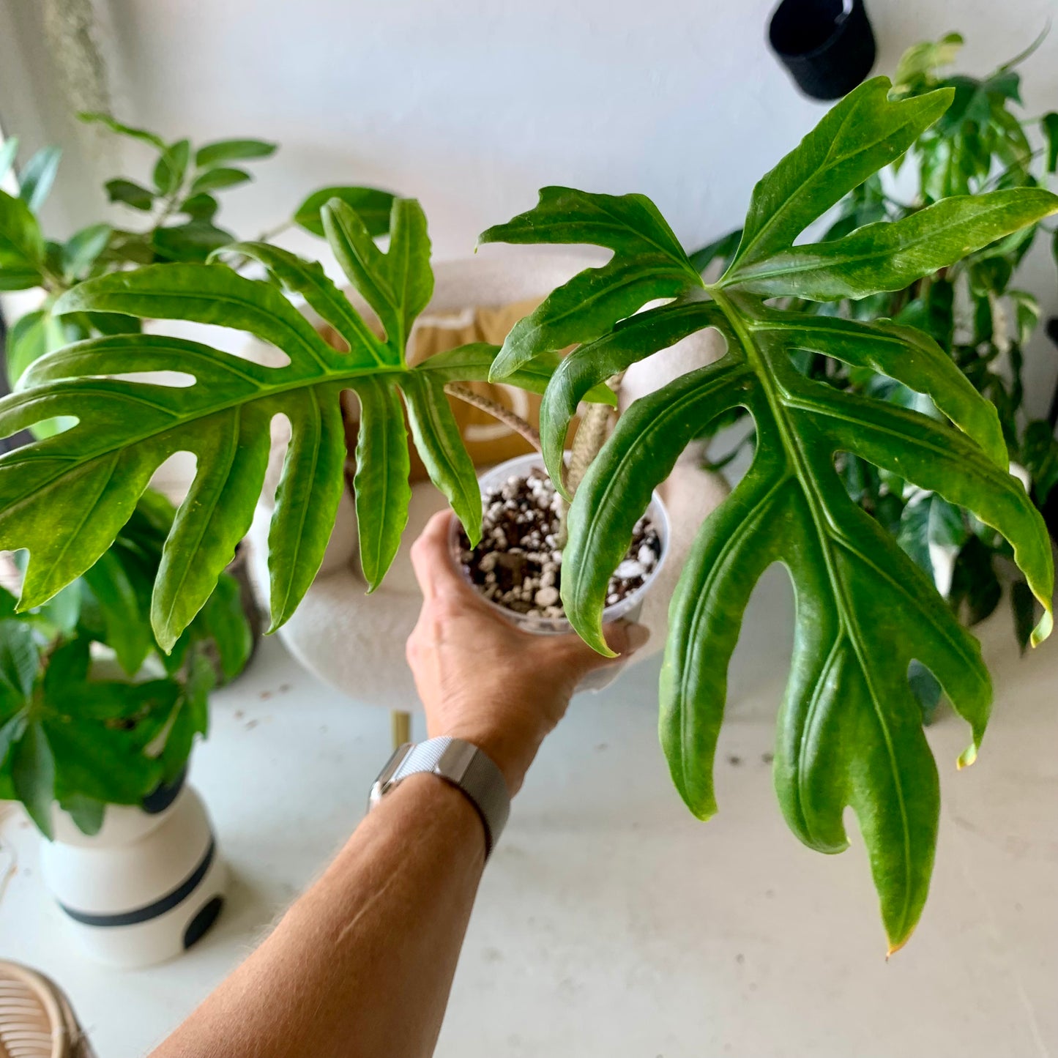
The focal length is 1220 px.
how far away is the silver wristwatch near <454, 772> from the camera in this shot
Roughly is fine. 60 cm
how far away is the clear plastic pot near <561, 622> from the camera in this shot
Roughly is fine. 67 cm
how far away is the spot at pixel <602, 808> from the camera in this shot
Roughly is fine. 97 cm
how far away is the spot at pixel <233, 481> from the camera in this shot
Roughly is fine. 52 cm
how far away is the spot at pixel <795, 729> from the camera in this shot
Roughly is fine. 43 cm
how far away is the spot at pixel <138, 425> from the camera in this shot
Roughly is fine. 52 cm
